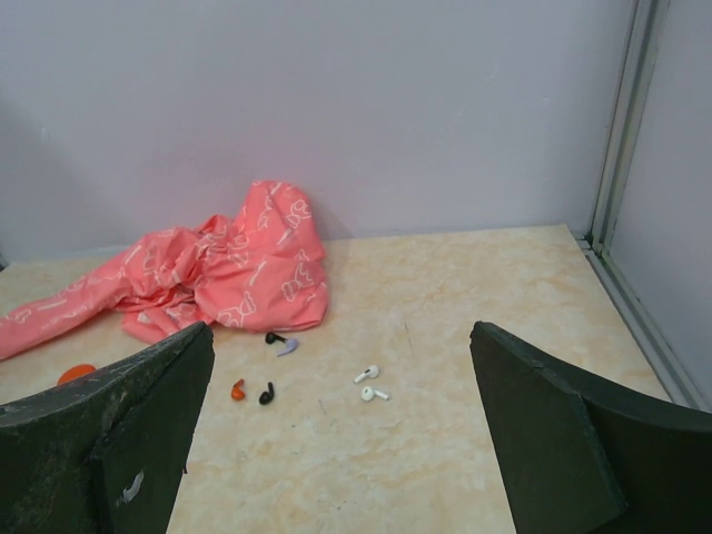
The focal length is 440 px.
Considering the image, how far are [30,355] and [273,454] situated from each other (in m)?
0.45

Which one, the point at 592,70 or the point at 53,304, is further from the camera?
the point at 53,304

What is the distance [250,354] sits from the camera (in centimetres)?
58.8

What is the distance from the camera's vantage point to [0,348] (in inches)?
25.12

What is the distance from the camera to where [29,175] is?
0.81 m

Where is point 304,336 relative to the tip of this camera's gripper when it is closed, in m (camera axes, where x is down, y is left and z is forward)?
(0.071, 0.067, 0.454)

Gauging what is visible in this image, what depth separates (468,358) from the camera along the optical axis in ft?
1.75

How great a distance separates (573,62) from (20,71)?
857 millimetres

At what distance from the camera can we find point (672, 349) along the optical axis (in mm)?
521

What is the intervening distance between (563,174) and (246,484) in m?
0.64

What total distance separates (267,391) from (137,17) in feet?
1.88

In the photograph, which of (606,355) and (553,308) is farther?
(553,308)

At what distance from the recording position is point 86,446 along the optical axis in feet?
0.25

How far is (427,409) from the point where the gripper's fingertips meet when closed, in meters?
0.37

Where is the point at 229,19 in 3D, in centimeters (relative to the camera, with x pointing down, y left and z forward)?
(-36.3, 18.2, 62.4)

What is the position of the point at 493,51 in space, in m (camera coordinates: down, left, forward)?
(-0.311, -0.195, 0.613)

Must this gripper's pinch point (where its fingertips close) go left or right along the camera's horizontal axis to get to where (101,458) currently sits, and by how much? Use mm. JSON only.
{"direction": "left", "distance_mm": 44}

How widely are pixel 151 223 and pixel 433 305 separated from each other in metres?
0.57

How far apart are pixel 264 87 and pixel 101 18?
0.25 metres

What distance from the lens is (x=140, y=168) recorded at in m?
0.78

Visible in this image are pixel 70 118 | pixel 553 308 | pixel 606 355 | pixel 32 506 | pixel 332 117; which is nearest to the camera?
pixel 32 506

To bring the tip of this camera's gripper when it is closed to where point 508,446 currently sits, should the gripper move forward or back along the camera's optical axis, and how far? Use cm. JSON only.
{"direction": "back", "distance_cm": 3.3}

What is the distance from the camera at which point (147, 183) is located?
2.608ft

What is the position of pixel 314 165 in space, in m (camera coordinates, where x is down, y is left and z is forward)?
(-0.179, 0.071, 0.742)

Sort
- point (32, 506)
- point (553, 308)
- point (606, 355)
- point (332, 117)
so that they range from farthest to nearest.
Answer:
1. point (332, 117)
2. point (553, 308)
3. point (606, 355)
4. point (32, 506)

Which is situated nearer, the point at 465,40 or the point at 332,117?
the point at 465,40

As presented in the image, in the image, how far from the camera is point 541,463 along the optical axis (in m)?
0.10
